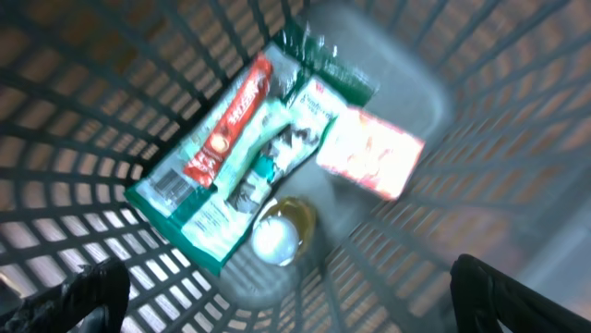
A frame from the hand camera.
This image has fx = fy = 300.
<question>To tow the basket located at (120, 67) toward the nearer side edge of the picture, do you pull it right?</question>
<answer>no</answer>
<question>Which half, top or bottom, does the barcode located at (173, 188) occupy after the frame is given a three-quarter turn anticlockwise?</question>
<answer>top</answer>
